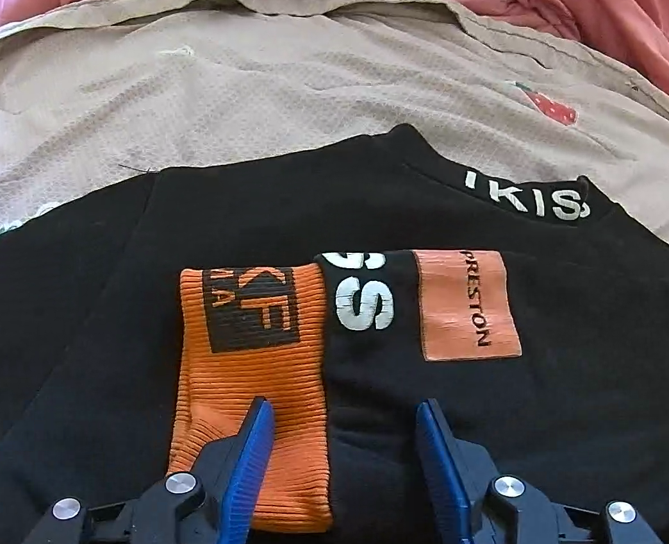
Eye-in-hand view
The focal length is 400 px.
Find which of the point at column 429, row 164 and the point at column 327, row 219 lies farther from the camera. Reply in plain English. The point at column 429, row 164 is further away.
Distance of the point at column 375, row 380 from the lens? Reply in plain English. Estimated at 11.8 centimeters.
Kindly provide the distance between the point at column 482, row 402 and the point at column 429, row 164. Reply in plain English. About 12.1 centimeters apart.
How far does the point at column 480, row 405 lie from the point of view of this shot? Reply in plain English. The camera is 12.1 centimeters from the point at column 480, row 405.
In this picture, how far from the camera is the point at column 208, row 292? Reply in plain English. Maybe 12.3 centimeters.
How far off is the point at column 204, row 348 from whoever took this picture? Reply in plain English. Roughly 11.8 centimeters from the viewpoint.
In this picture, how far from the camera is the point at column 482, row 402? Reply in plain English. The depth is 12.2 centimeters.
